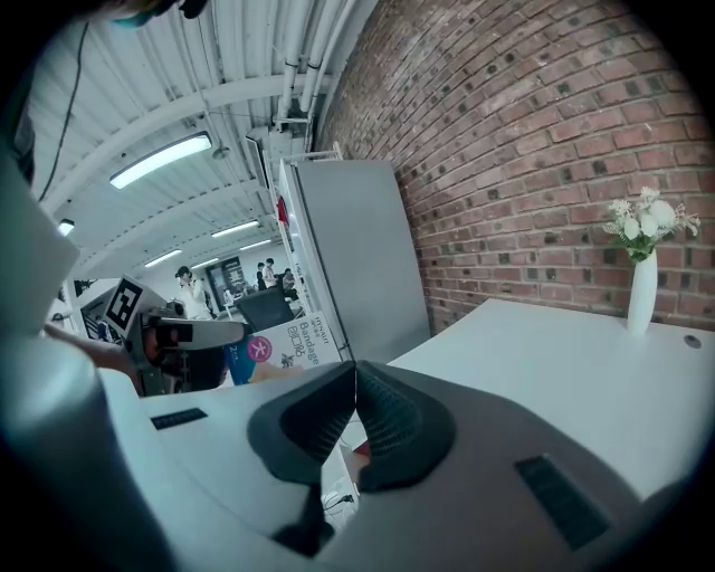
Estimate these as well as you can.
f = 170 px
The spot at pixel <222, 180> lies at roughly 89.3 in from the camera.
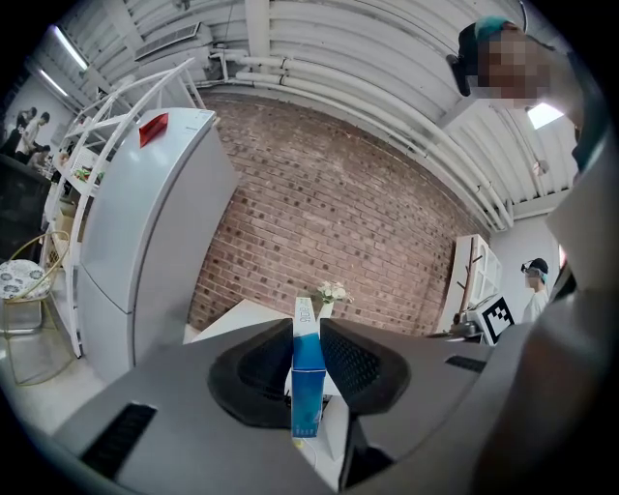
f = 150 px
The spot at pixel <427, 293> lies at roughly 44.8 in from the camera.
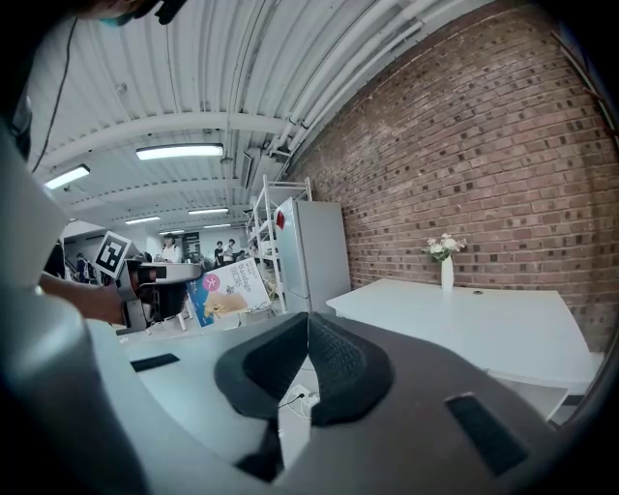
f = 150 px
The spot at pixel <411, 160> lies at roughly 32.6 in from the camera.
